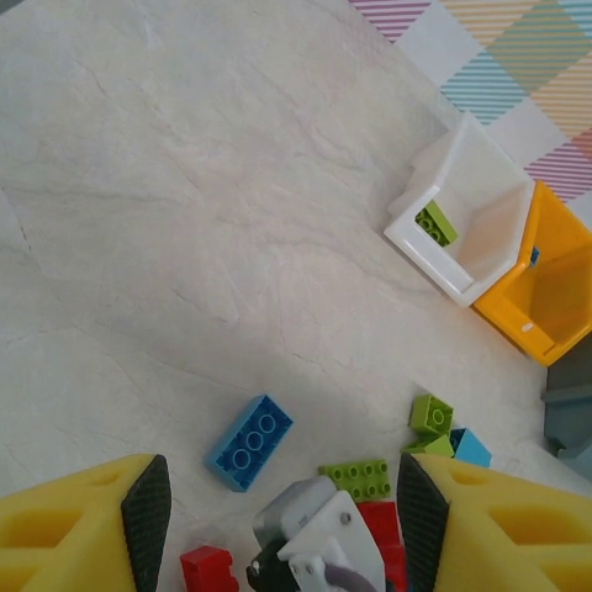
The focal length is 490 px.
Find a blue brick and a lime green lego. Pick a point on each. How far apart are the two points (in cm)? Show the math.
Blue brick: at (244, 449), depth ≈ 34.1 cm
Lime green lego: at (431, 413), depth ≈ 43.9 cm
Offset in the image plane ≈ 16.2 cm
Depth offset = 43.9 - 34.1 = 9.8 cm
Straight-line distance = √(offset in the image plane² + depth offset²) = √(16.2² + 9.8²) = 18.9 cm
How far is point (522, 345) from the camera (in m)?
0.533
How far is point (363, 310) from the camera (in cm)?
46.5
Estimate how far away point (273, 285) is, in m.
0.421
